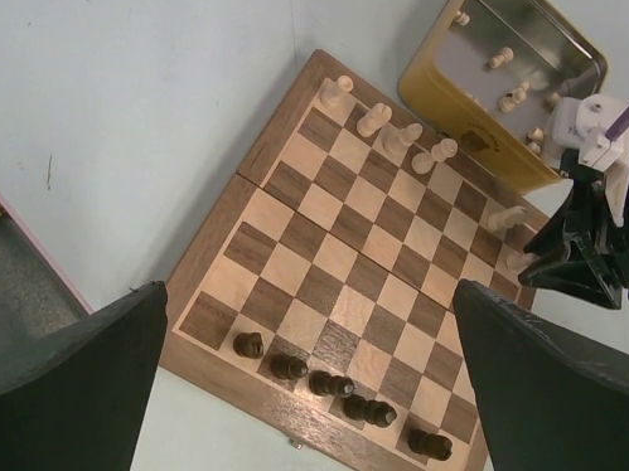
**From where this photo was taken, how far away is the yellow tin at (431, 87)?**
43.7 centimetres

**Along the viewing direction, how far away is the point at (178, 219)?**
36.6 centimetres

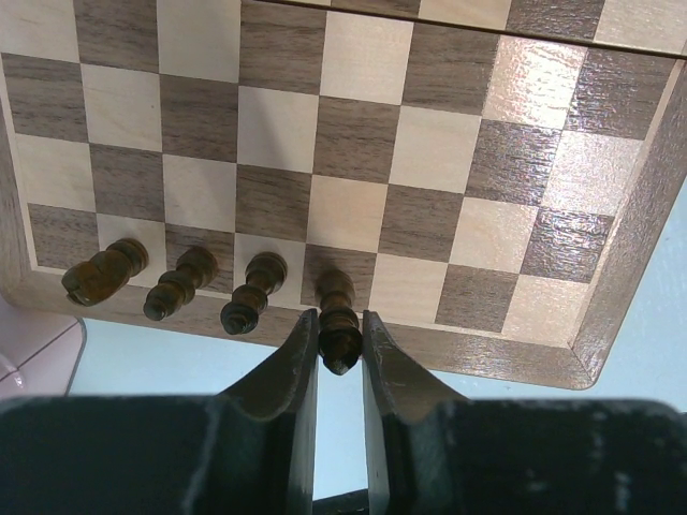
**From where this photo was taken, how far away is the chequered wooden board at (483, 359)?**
19.4 centimetres

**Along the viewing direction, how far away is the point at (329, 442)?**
25.1 centimetres

